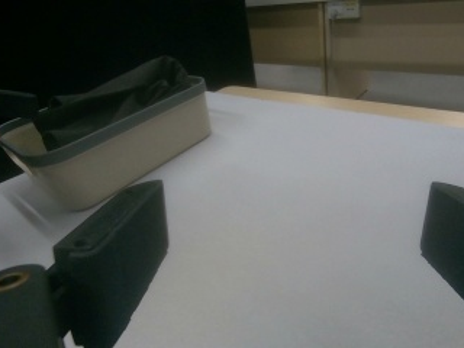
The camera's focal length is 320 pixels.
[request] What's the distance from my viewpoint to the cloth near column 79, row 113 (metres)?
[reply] 0.404 metres
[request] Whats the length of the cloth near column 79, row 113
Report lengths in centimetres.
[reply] 20.2 centimetres
